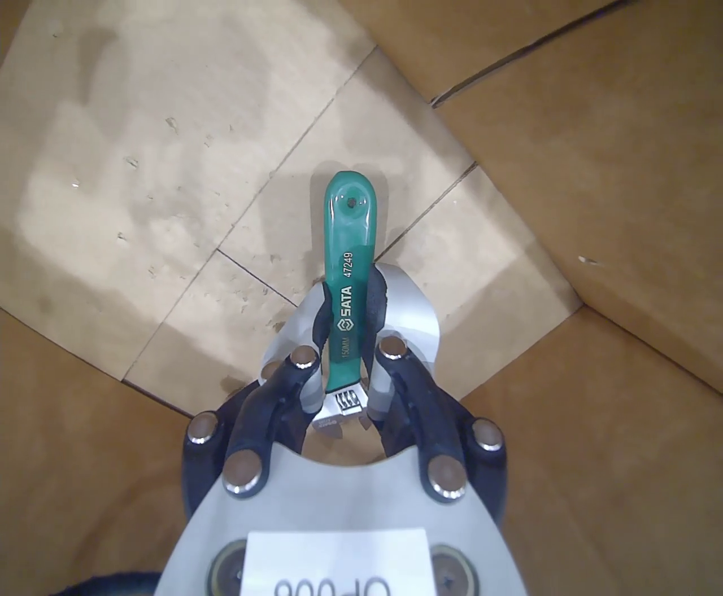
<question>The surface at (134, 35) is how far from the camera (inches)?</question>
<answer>3.7 inches.</answer>
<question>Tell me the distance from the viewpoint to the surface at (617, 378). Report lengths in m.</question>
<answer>Looks like 0.119 metres.</answer>
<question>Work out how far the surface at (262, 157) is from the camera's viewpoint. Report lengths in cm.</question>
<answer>Roughly 11.8 centimetres.</answer>
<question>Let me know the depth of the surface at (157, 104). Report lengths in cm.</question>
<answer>Around 10.6 centimetres.</answer>
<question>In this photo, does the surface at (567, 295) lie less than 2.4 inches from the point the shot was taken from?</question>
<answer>No.</answer>
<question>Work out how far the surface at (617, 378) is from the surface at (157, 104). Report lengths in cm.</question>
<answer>Roughly 23.9 centimetres in a straight line.</answer>
